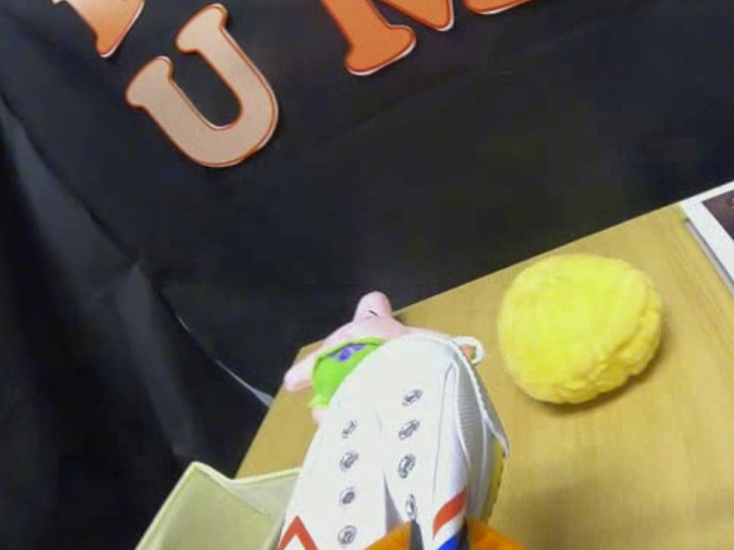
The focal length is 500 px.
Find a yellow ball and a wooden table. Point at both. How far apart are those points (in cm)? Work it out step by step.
Yellow ball: at (580, 326), depth ≈ 40.9 cm
Wooden table: at (717, 480), depth ≈ 31.7 cm
Offset across the image ≈ 16.0 cm
Depth offset = 40.9 - 31.7 = 9.2 cm
Straight-line distance = √(offset across the image² + depth offset²) = √(16.0² + 9.2²) = 18.5 cm
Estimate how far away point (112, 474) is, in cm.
82.7
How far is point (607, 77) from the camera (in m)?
0.595
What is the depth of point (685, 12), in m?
0.501
